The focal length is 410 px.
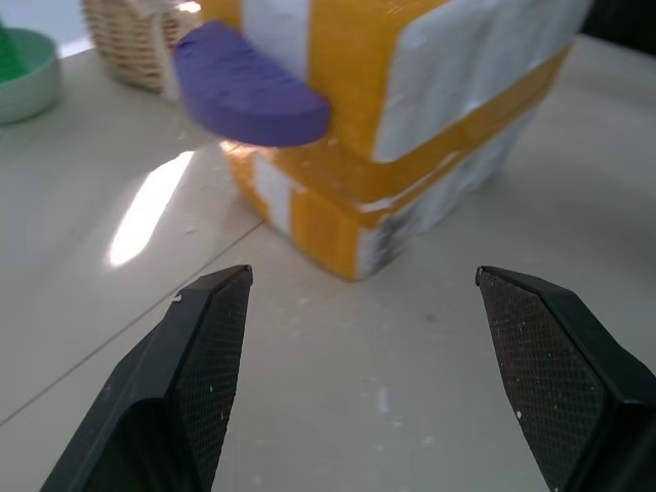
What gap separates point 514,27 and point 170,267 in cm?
28.2

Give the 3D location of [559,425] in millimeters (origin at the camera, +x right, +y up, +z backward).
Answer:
(39, -30, -68)

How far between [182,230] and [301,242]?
104 mm

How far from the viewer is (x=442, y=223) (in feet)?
1.152

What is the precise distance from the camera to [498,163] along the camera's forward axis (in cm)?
36.8

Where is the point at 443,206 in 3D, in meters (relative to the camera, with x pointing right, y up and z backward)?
(0.094, 0.033, -0.329)

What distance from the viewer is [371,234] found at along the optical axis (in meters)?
0.264

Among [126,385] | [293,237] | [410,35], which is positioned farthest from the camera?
[293,237]

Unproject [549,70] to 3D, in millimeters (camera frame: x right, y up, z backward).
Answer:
(170, 135, -306)

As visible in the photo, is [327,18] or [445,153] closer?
[327,18]

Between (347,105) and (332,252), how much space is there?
0.126 metres

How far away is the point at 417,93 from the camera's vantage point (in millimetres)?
191

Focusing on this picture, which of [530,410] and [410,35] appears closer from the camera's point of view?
[530,410]

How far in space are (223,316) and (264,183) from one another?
246 millimetres

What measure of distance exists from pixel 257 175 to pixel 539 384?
0.273m

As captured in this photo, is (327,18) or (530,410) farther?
(327,18)

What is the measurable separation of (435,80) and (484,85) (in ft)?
0.206

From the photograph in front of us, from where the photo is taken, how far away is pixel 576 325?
0.069 meters

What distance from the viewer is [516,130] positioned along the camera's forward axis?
34.1 cm

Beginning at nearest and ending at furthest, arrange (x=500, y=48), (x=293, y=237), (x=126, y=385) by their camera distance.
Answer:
(x=126, y=385) < (x=500, y=48) < (x=293, y=237)

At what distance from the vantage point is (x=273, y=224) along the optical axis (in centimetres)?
34.6

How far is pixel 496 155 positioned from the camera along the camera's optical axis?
345 mm

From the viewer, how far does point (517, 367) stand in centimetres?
8.3
